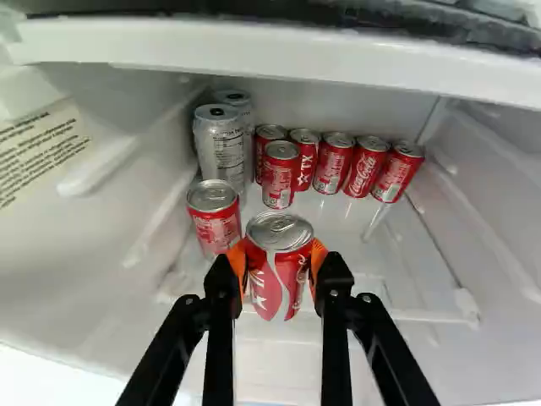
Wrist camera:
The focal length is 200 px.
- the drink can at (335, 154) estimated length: 0.109 metres
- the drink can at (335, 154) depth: 0.334 metres
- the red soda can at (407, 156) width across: 0.052 metres
